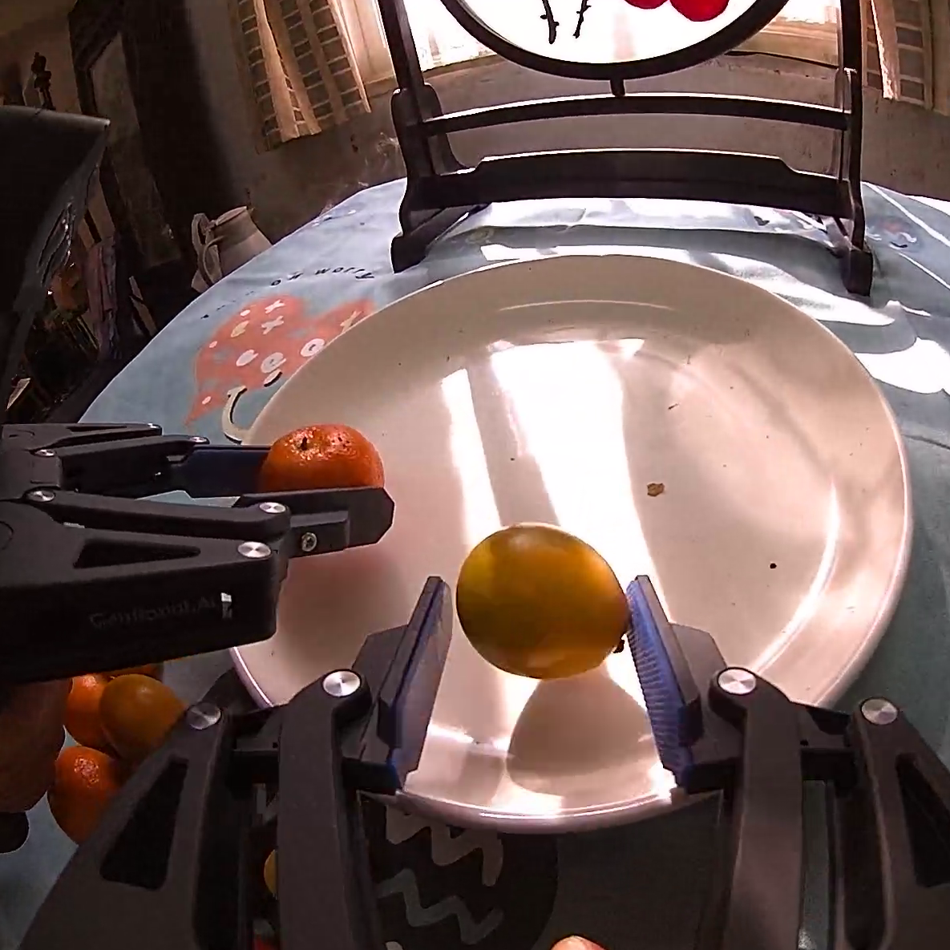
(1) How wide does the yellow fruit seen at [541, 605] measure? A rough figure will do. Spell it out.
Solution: Four centimetres.
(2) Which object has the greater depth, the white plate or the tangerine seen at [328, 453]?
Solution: The white plate.
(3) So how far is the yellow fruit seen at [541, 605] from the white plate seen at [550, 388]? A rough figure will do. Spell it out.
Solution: Fourteen centimetres.
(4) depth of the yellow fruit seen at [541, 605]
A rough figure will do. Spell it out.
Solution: Ten centimetres.
